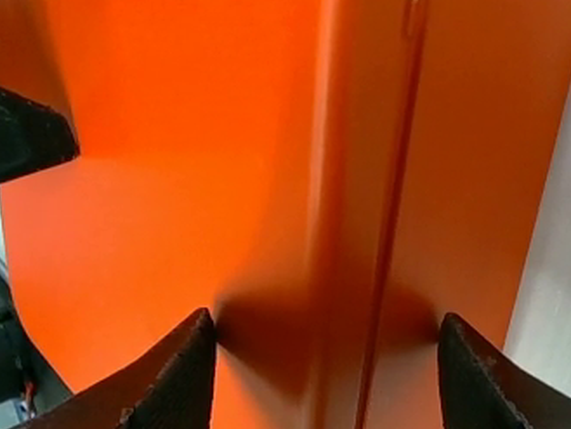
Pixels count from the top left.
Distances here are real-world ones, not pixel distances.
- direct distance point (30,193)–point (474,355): 17 cm
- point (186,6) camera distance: 13 cm
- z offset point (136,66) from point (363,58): 5 cm
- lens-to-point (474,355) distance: 11 cm
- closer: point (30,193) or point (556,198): point (556,198)
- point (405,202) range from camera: 12 cm
